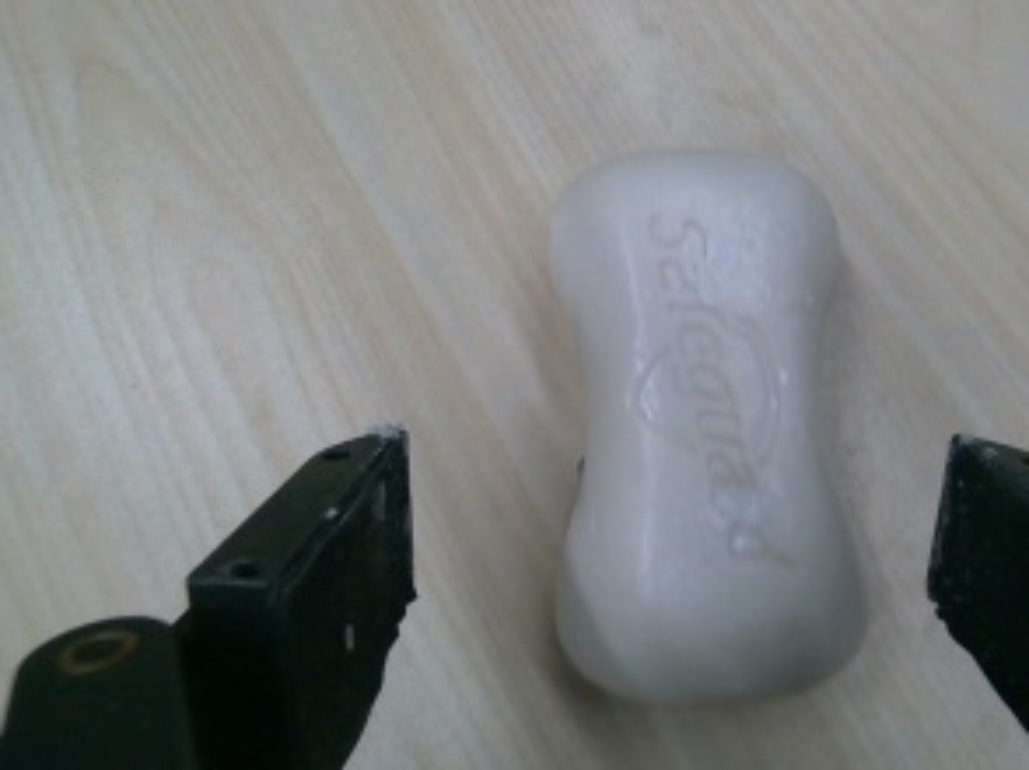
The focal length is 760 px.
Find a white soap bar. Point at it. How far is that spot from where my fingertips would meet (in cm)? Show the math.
Where the fingertips would meet: at (657, 463), depth ~ 11.2 cm
White soap bar: at (708, 600), depth ~ 11.5 cm
Ahead = object depth - fingertip depth = 11.5 - 11.2 = 0.3 cm
Right of the fingertips ~ 0.8 cm
Down from the fingertips ~ 2.1 cm
Total distance = sqrt(ahead**2 + right**2 + down**2) = sqrt(0.3**2 + 0.8**2 + 2.1**2) = 2.3 cm
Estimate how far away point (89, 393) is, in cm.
14.6
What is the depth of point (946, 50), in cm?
16.3
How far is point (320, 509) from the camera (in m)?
0.07
